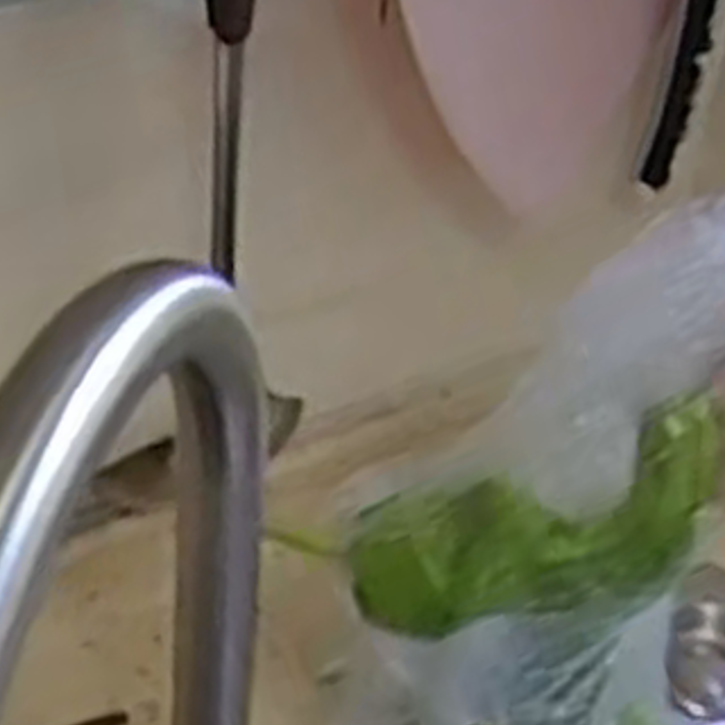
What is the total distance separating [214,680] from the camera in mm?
491

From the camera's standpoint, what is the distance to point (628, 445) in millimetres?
453

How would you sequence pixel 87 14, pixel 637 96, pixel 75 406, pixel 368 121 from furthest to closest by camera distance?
pixel 637 96, pixel 368 121, pixel 87 14, pixel 75 406

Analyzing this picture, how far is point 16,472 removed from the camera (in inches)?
11.95

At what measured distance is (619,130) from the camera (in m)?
0.754

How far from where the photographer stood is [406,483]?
18.70 inches

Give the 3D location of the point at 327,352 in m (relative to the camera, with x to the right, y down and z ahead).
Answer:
(-0.015, -0.004, 0.732)

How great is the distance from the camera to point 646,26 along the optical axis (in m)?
0.728

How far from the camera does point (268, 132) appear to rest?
684 millimetres

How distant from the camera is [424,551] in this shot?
46.8 centimetres

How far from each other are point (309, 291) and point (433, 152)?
84mm

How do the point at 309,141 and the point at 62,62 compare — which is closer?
the point at 62,62

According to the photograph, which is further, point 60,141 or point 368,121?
point 368,121

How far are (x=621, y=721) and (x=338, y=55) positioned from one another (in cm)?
27.7

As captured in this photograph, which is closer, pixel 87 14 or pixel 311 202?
pixel 87 14

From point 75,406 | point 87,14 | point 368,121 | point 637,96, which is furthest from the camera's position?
point 637,96

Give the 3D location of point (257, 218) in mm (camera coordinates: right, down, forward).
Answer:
(-42, -58, 701)

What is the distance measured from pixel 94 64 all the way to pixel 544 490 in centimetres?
22.7

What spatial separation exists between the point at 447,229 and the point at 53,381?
40.5cm

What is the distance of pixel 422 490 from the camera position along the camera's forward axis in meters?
0.470

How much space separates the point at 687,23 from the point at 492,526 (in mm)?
345

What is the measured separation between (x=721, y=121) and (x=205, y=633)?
1.633 ft

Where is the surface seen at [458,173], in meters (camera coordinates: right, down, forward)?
(0.038, -0.074, 0.685)
